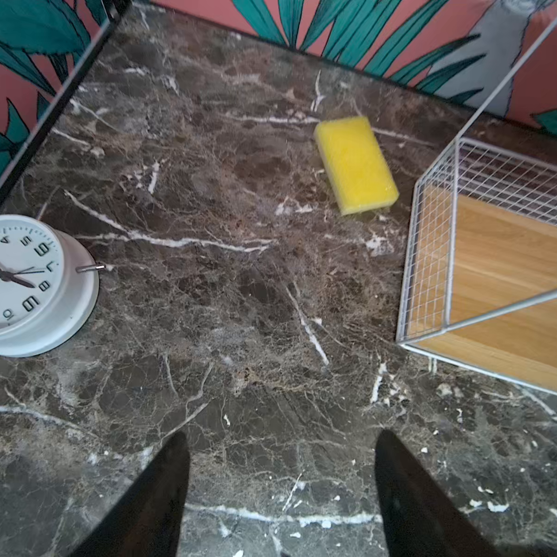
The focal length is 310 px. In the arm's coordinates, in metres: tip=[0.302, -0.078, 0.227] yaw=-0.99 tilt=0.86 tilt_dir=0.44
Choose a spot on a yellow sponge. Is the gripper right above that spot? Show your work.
Yellow sponge: pixel (357, 167)
Where the gripper would land: (244, 418)
Offset right in the picture ≈ 0.122 m
Offset up in the picture ≈ 0.255 m
Picture right, in the arm's axes = (cos(yaw), sin(yaw)) = (cos(-0.99), sin(-0.99)) = (0.549, -0.836)
Picture up, in the arm's axes = (-sin(yaw), cos(yaw)) = (0.836, 0.549)
Move = offset right * picture right + offset up * picture up = 0.122 * (0.549, -0.836) + 0.255 * (0.836, 0.549) = (0.280, 0.038) m
Target = tip + move = (0.302, -0.078) + (0.280, 0.038) = (0.582, -0.040) m
Distance to move = sqrt(0.280^2 + 0.038^2) = 0.283 m
Lined up (within 0.02 m)? 0.283 >= 0.02, so no
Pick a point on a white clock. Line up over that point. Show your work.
White clock: pixel (6, 284)
Where the gripper would land: (244, 418)
Offset right in the picture ≈ -0.203 m
Offset up in the picture ≈ 0.100 m
Picture right, in the arm's axes = (cos(yaw), sin(yaw)) = (cos(-0.99), sin(-0.99)) = (0.549, -0.836)
Picture up, in the arm's axes = (-sin(yaw), cos(yaw)) = (0.836, 0.549)
Move = offset right * picture right + offset up * picture up = -0.203 * (0.549, -0.836) + 0.100 * (0.836, 0.549) = (-0.028, 0.225) m
Target = tip + move = (0.302, -0.078) + (-0.028, 0.225) = (0.274, 0.147) m
Distance to move = sqrt((-0.028)^2 + 0.225^2) = 0.227 m
Lined up already (within 0.02 m)? 0.227 >= 0.02, so no
